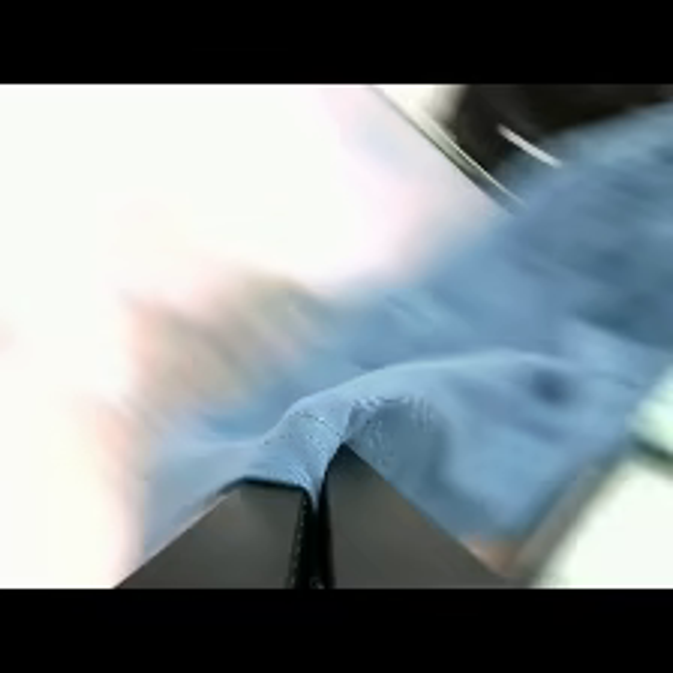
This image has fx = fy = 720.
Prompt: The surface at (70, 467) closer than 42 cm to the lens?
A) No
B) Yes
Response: A) No

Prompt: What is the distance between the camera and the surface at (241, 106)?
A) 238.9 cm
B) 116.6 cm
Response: B) 116.6 cm

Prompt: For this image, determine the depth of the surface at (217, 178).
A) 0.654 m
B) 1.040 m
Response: B) 1.040 m

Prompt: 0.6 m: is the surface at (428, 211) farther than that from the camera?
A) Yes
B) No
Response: A) Yes

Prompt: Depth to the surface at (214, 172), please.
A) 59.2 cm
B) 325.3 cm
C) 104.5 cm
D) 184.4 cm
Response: C) 104.5 cm

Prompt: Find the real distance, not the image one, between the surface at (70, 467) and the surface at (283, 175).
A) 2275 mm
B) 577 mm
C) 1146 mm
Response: B) 577 mm

